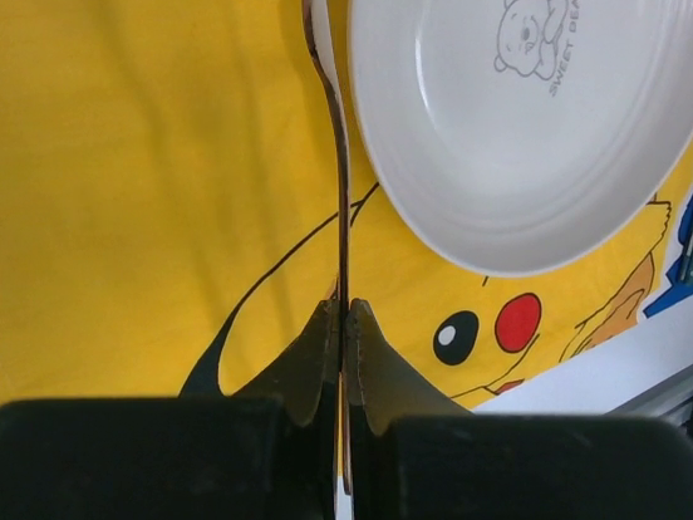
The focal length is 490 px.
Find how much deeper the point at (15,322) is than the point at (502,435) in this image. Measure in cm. About 12.2 centimetres
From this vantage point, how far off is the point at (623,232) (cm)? About 28.9 centimetres
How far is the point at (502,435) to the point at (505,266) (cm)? About 19.2 centimetres
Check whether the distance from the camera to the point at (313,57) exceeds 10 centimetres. Yes
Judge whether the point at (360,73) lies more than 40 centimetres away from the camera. No
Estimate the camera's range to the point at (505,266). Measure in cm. About 21.6 centimetres
